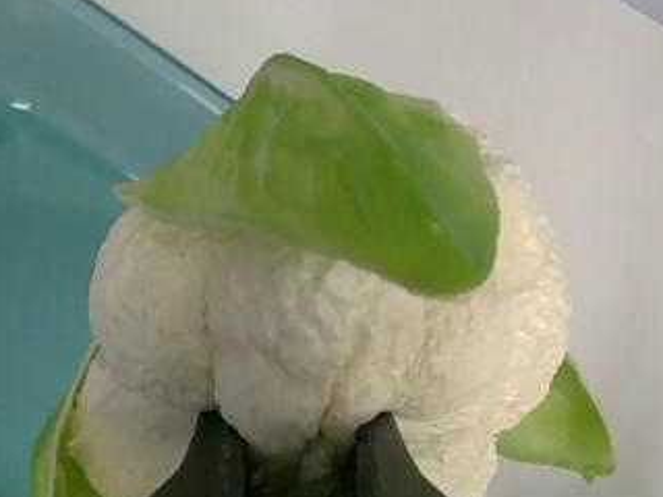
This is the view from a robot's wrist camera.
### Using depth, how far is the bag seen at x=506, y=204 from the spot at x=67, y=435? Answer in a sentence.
I'd need a view that shows the bag, and this one doesn't.

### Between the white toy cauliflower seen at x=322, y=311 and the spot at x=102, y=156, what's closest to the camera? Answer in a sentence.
That's the white toy cauliflower seen at x=322, y=311.

